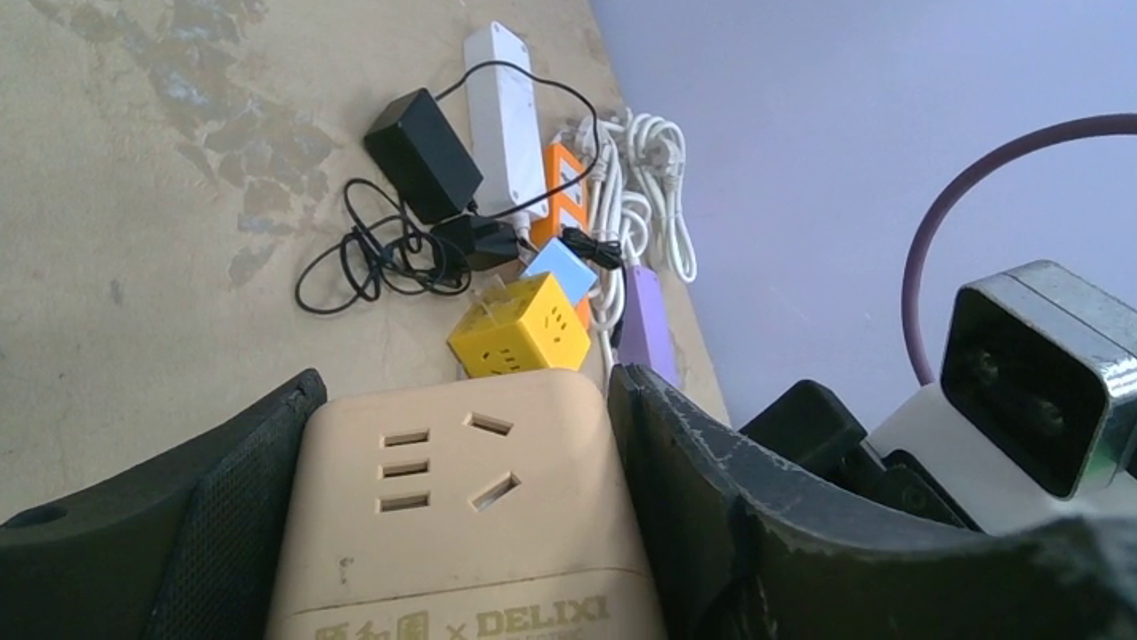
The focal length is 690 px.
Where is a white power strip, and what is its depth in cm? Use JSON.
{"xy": [499, 90], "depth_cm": 51.4}
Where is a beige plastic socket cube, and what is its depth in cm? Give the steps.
Pixel: (463, 529)
Endpoints: (291, 505), (630, 505)
Apparent size = 630 - 291 = 339 px
True size: about 5.2 cm
Depth = focal length * true size / apparent size = 690 * 5.2 / 339 = 10.6 cm
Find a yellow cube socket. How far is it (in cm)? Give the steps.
Pixel: (519, 332)
Endpoints: (455, 329), (580, 320)
Apparent size = sqrt((580 - 455)^2 + (329 - 320)^2) = 125 px
True size: about 8.0 cm
Depth = focal length * true size / apparent size = 690 * 8.0 / 125 = 44.2 cm
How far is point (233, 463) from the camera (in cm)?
9.8
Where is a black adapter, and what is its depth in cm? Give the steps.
Pixel: (420, 154)
Endpoints: (391, 180), (456, 137)
Apparent size = sqrt((456 - 391)^2 + (180 - 137)^2) = 78 px
True size: about 5.0 cm
Depth = focal length * true size / apparent size = 690 * 5.0 / 78 = 44.2 cm
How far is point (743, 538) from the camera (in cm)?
8.4
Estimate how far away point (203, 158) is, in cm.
32.6
